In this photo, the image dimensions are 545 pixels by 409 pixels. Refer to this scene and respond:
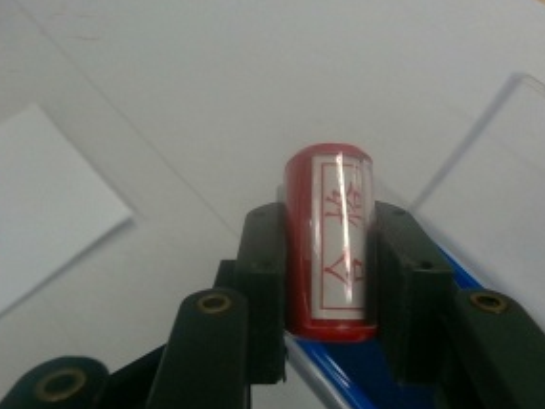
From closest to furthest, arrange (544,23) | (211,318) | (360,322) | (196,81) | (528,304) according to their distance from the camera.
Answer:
1. (211,318)
2. (360,322)
3. (528,304)
4. (196,81)
5. (544,23)

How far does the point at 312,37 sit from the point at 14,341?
25.4 centimetres

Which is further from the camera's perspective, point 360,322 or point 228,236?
point 228,236

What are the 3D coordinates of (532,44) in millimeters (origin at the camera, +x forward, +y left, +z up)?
(289, -185, 114)

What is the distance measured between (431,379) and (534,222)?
18.8 cm

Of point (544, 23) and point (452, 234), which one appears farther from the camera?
point (544, 23)

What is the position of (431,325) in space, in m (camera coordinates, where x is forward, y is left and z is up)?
(0.074, -0.029, -0.022)

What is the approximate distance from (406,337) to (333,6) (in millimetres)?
292

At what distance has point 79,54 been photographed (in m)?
0.29

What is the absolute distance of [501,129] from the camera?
0.25 m

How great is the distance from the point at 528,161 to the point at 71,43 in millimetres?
308

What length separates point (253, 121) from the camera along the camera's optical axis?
25.8 centimetres

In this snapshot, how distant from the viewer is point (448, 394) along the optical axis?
6.9 cm

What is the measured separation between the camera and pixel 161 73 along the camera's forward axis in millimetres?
278

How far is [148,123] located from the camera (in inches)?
10.15

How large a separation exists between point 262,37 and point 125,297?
197 millimetres

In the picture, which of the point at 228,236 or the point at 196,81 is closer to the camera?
the point at 228,236

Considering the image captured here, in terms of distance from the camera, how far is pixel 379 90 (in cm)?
26.9

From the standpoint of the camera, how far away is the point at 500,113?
259 millimetres

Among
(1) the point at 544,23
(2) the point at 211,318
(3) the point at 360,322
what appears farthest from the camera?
(1) the point at 544,23

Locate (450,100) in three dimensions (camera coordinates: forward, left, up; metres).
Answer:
(0.265, -0.115, 0.067)

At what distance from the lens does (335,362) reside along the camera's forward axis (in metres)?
0.17

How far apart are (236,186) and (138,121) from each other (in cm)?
7.7
